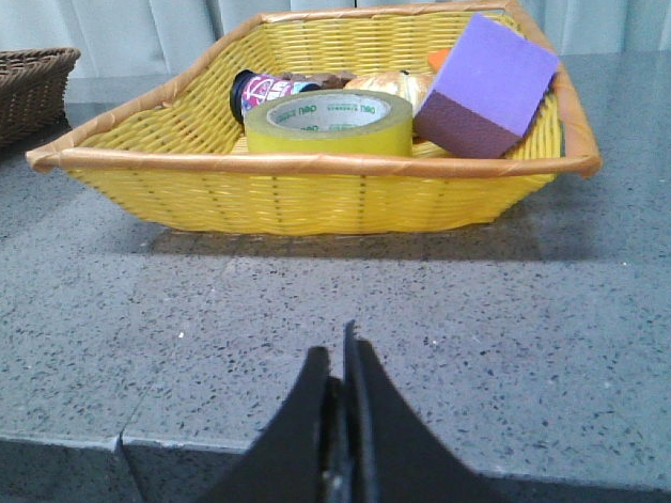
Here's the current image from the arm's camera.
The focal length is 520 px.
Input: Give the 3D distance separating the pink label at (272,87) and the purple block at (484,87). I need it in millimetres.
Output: ~193 millimeters
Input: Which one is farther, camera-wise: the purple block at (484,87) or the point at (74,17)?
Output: The point at (74,17)
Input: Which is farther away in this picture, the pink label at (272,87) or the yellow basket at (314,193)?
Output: The pink label
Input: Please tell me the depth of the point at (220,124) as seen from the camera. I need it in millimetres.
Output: ~453 millimeters
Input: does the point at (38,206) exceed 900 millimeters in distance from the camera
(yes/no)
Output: No
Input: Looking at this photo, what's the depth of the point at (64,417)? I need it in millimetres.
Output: ~210 millimeters
